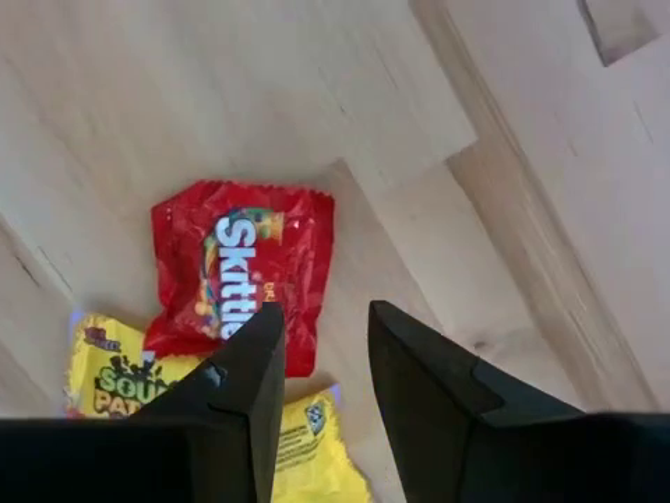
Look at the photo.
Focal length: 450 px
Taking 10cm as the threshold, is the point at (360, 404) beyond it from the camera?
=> Yes.
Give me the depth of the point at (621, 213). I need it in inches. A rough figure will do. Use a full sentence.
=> The camera is separated from the point at (621, 213) by 7in.
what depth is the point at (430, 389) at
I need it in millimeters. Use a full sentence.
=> In camera coordinates, the point at (430, 389) has a depth of 73mm.
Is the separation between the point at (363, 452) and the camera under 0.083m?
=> No.
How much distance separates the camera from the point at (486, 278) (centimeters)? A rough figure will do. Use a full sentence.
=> The distance between the lens and the point at (486, 278) is 18cm.
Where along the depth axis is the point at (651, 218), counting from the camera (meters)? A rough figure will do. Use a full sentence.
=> Along the camera's viewing axis, the point at (651, 218) is 0.17m out.
